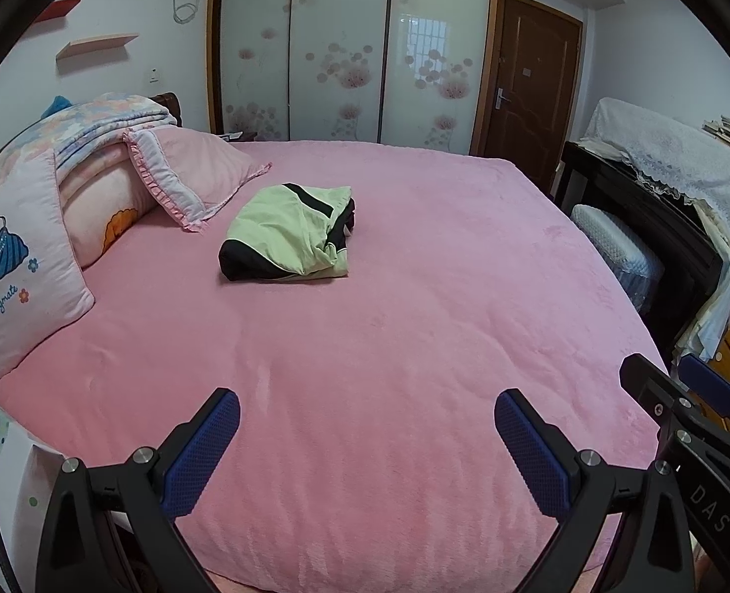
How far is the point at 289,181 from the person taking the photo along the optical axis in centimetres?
102.5

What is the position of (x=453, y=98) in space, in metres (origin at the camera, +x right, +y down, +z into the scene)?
(0.634, -1.428, 1.788)

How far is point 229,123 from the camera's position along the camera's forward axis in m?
2.07

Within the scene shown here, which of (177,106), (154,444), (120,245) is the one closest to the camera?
(154,444)

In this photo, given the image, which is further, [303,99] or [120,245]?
[303,99]

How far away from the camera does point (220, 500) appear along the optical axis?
0.26 meters

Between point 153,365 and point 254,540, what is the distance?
0.30 meters

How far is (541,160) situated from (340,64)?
2.10m

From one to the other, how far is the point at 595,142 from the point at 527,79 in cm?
121.2

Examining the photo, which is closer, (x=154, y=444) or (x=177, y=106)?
(x=154, y=444)

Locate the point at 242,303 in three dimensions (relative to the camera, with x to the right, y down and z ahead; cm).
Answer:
(-21.9, 1.1, 51.3)

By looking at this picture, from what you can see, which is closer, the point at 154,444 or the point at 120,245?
the point at 154,444

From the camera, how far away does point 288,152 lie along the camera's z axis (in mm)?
1350

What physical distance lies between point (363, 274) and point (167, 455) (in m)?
0.54

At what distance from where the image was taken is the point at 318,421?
1.174 feet

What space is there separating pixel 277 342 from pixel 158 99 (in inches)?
73.16

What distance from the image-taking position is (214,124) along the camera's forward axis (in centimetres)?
202.2

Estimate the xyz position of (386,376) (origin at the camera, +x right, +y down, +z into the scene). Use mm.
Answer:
(31, 112, 418)

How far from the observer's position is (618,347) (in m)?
0.46

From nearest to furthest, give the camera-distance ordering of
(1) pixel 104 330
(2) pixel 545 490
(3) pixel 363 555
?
(2) pixel 545 490 < (3) pixel 363 555 < (1) pixel 104 330

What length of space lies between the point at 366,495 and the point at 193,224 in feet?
2.48

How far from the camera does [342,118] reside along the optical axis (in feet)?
6.53

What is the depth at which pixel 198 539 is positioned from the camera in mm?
217
